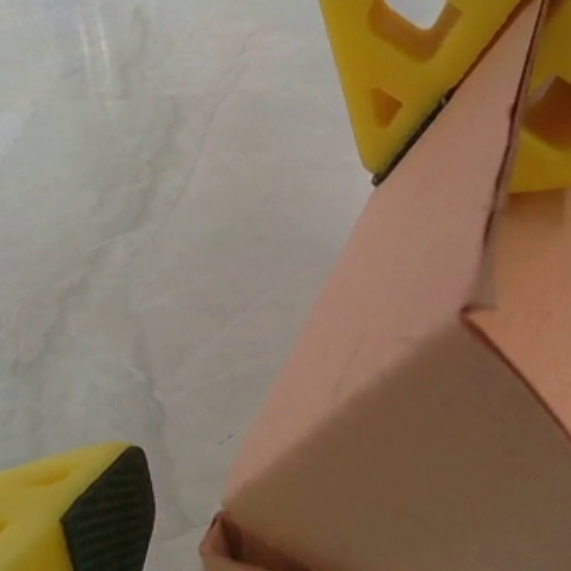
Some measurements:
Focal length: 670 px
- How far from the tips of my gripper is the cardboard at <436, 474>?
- around 0.040 m
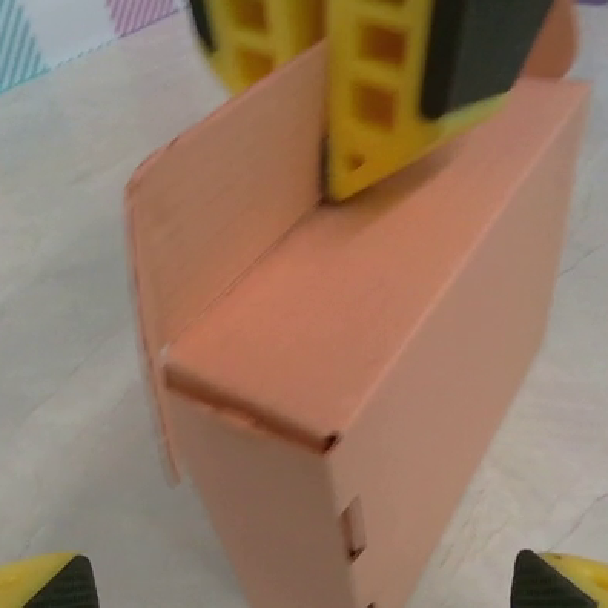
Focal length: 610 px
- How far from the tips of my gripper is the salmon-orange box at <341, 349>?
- around 0.039 m
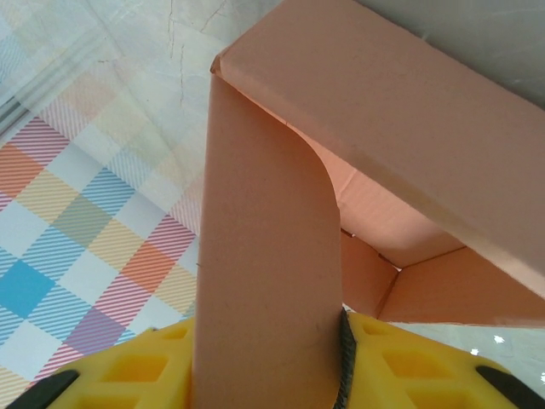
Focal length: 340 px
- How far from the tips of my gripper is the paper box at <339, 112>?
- around 0.060 m
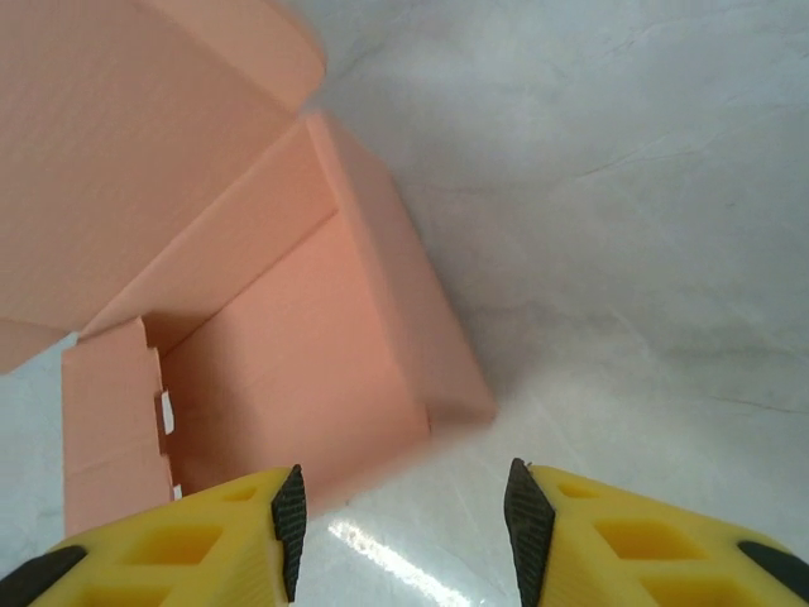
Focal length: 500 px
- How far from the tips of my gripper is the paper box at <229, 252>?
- around 0.129 m
